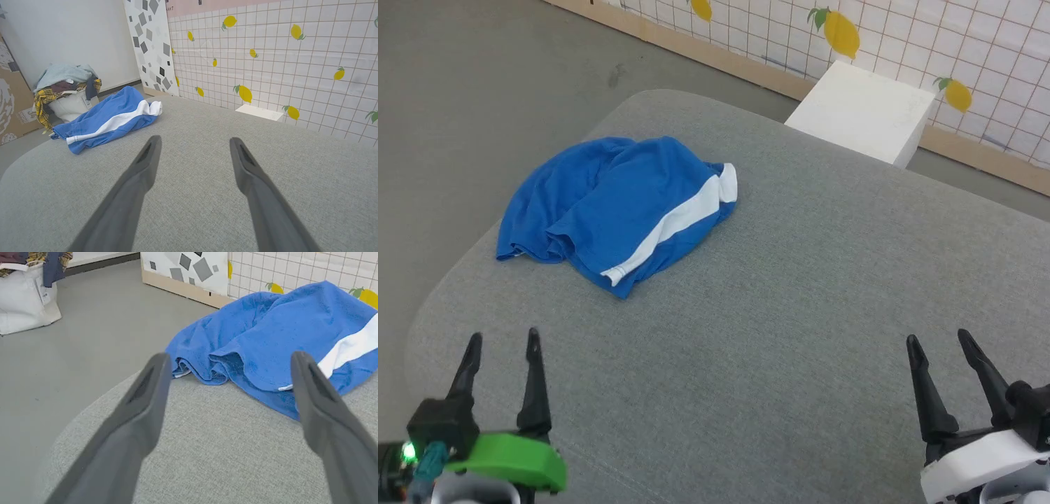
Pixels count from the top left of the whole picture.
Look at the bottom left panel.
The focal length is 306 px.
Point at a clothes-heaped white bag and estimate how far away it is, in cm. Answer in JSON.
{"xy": [8, 304], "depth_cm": 112.4}
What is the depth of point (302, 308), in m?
0.398
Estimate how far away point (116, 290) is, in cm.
159.0
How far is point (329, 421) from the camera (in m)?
0.078
